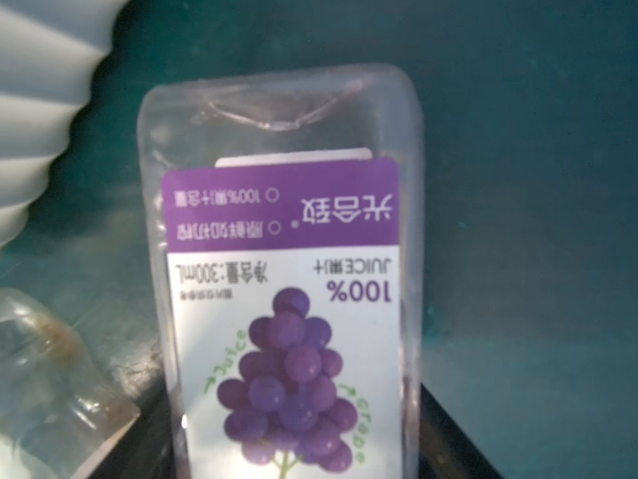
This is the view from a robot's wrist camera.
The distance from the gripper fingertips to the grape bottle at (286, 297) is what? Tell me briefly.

Something like 44 mm.

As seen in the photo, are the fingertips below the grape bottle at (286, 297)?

Yes.

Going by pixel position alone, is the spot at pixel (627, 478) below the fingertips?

Yes.

